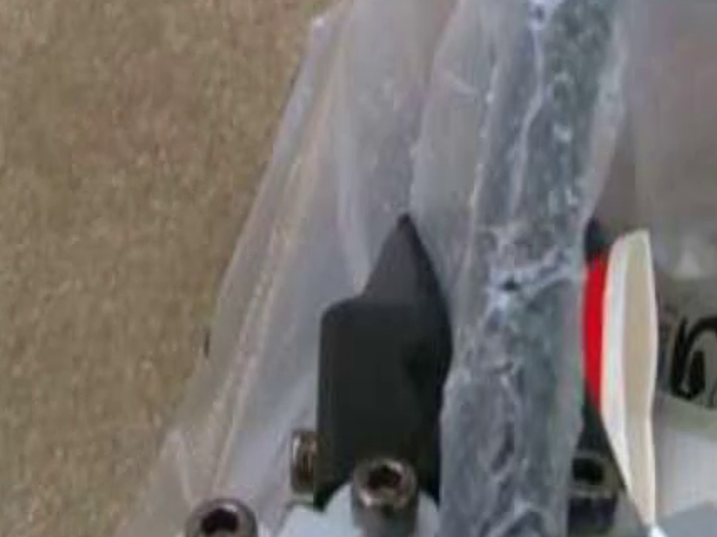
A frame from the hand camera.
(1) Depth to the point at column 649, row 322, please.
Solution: The camera is 0.252 meters from the point at column 649, row 322.
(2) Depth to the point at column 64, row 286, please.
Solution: The camera is 0.368 meters from the point at column 64, row 286.
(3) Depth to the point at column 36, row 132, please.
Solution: The camera is 0.387 meters from the point at column 36, row 132.
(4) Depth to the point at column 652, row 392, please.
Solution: The camera is 0.254 meters from the point at column 652, row 392.
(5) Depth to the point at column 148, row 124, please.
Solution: The camera is 0.401 meters from the point at column 148, row 124.
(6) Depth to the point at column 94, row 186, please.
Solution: The camera is 0.385 meters from the point at column 94, row 186.
